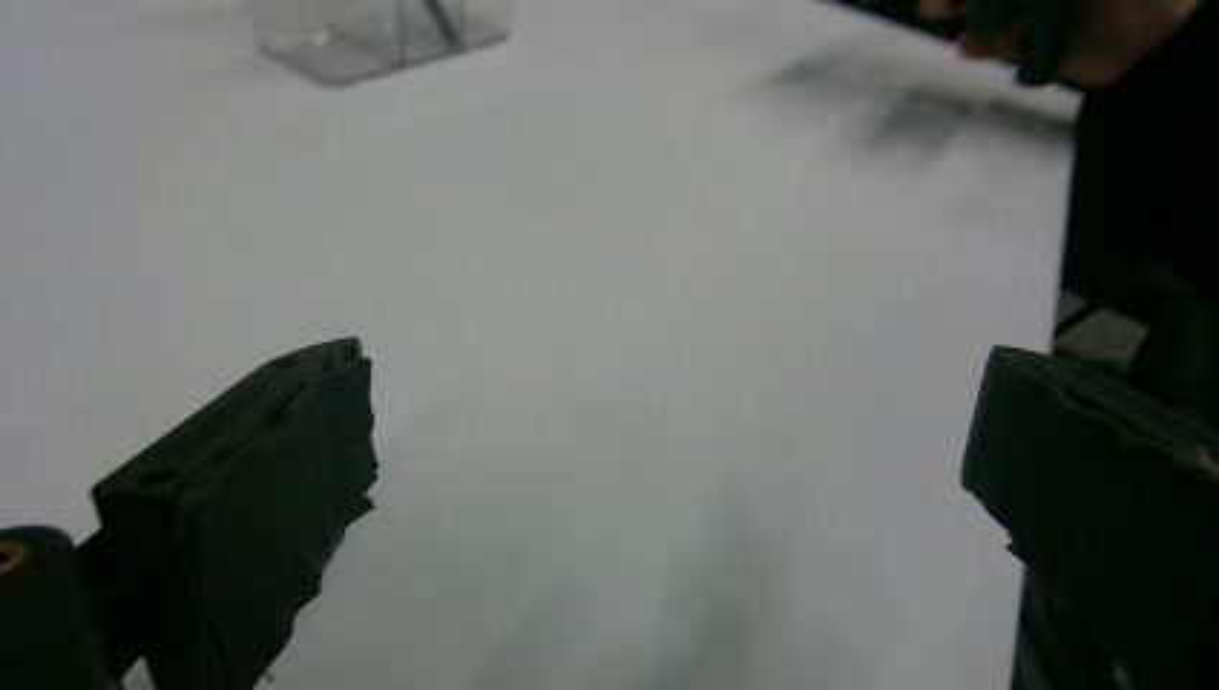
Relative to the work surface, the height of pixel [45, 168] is 0 cm.
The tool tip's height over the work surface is 6 cm.
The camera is 14 cm above the work surface.
